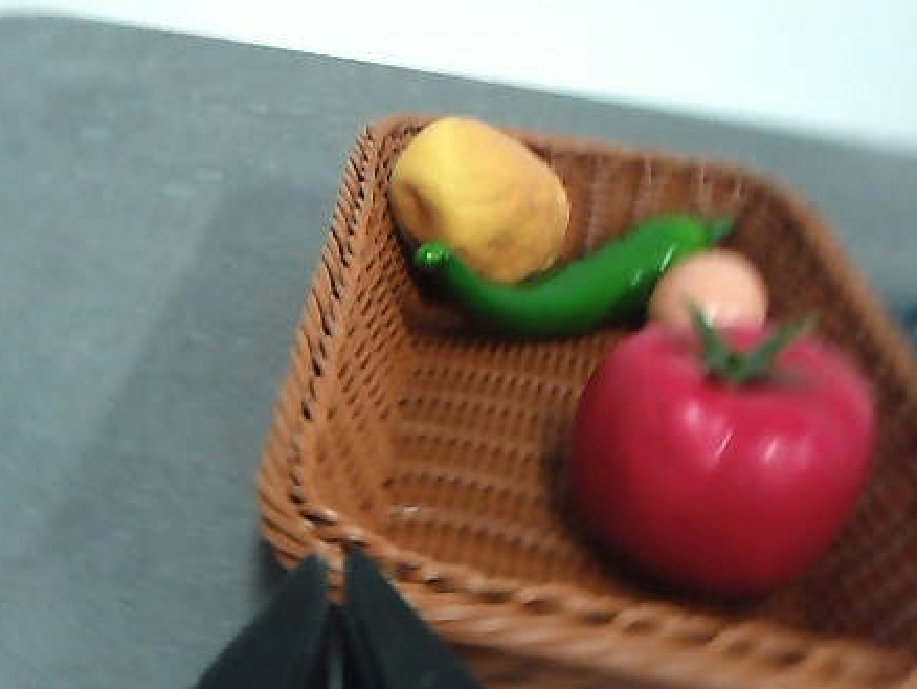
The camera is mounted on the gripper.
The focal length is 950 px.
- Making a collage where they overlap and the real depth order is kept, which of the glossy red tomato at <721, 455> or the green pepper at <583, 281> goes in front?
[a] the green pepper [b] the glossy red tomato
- b
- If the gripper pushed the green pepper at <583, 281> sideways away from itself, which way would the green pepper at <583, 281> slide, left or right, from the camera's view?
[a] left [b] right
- b
